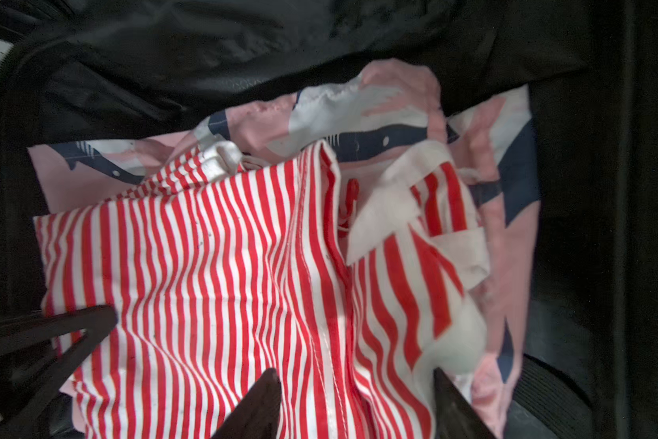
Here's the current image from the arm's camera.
In the picture, would the fabric @ (372,115) be moved right or left to get to the striped garment @ (233,279)?
Answer: left
Moving the striped garment @ (233,279) toward the fabric @ (372,115): up or down, as seen in the picture?
Answer: up
